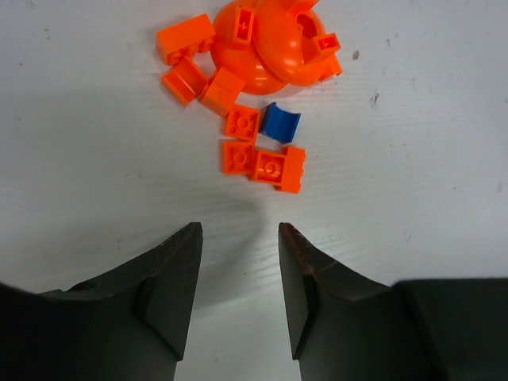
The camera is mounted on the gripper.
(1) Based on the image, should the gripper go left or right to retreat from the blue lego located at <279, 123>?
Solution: Left
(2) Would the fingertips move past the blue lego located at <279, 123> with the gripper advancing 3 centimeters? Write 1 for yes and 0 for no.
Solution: 0
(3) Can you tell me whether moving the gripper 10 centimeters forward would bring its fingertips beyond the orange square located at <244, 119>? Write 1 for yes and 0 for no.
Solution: 1
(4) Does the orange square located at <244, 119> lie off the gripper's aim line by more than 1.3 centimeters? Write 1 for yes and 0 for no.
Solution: 1
